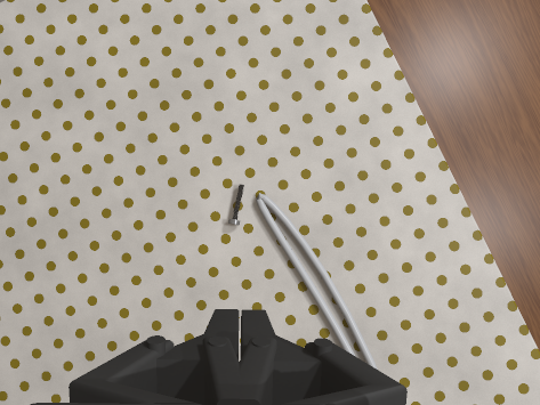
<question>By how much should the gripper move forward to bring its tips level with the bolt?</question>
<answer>Something like 24.4 cm.</answer>
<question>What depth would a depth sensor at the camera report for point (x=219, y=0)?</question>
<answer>Roughly 39.6 cm from the viewpoint.</answer>
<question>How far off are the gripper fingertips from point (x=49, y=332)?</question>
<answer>About 30.7 cm straight-line.</answer>
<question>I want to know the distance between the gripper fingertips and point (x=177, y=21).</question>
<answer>The gap is 33.2 cm.</answer>
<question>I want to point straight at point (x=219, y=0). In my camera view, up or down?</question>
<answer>Up, in its own frame.</answer>
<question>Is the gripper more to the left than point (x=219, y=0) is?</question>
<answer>no</answer>
